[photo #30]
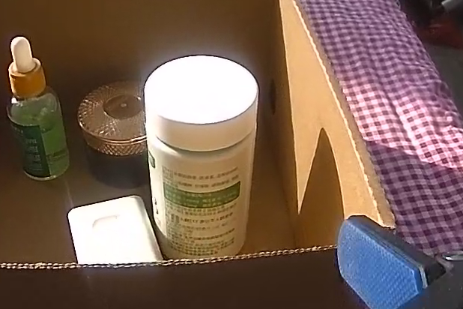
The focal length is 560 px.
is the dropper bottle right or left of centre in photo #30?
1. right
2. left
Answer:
2
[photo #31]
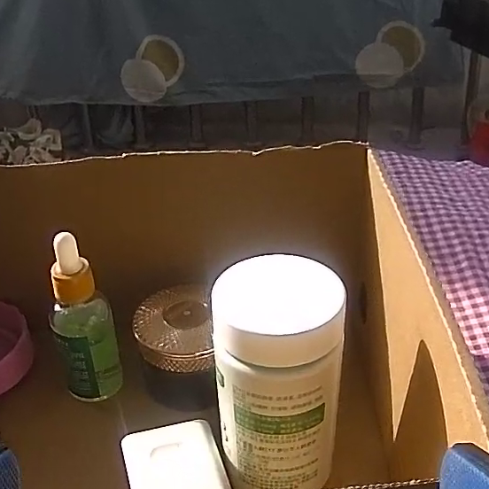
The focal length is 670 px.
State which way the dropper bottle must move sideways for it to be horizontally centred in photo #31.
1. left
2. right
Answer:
2
